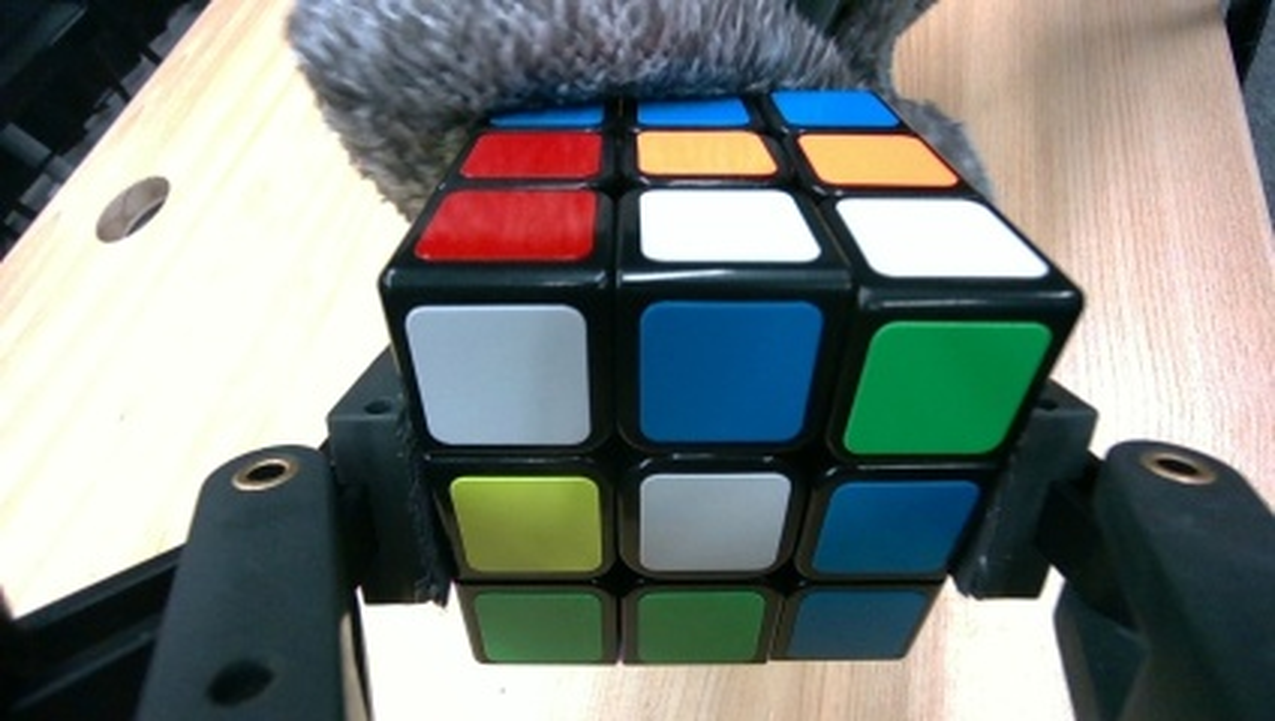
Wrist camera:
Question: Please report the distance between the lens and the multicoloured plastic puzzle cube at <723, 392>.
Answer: I'd say 6.7 centimetres.

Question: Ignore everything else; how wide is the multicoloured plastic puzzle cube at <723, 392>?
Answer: Best guess: 6.5 centimetres.

